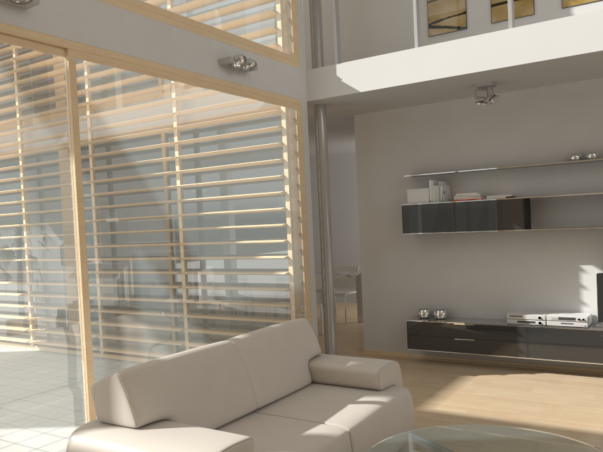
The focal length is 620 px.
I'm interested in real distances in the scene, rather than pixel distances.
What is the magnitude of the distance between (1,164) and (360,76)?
3421mm

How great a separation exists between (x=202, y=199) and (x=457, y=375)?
9.89ft

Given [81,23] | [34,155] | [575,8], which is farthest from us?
[575,8]

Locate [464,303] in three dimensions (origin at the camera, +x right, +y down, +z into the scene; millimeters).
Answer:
(1676, 800, 6473)

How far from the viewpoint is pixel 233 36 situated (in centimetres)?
515

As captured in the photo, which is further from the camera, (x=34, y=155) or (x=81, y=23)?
(x=81, y=23)

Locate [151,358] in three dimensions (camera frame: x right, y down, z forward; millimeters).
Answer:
(-1027, 907, 4228)

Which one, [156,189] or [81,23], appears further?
[156,189]

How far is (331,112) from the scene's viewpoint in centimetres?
678

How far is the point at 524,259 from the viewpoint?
6.15m

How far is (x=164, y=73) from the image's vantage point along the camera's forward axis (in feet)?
14.6

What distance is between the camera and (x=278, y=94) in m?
5.68

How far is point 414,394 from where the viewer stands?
5363 millimetres

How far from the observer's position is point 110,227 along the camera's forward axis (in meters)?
3.97

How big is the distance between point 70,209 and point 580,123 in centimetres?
457

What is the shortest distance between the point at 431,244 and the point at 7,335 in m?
4.45

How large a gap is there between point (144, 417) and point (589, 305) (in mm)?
4487

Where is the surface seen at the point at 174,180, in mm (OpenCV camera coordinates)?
(-920, -330, 4489)

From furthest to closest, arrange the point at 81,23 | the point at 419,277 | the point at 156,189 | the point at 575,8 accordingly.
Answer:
1. the point at 419,277
2. the point at 575,8
3. the point at 156,189
4. the point at 81,23

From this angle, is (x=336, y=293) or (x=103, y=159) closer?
(x=103, y=159)

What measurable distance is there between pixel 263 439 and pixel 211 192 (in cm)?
221

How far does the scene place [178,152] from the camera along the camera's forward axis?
14.9 ft

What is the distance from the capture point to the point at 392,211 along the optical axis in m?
6.86
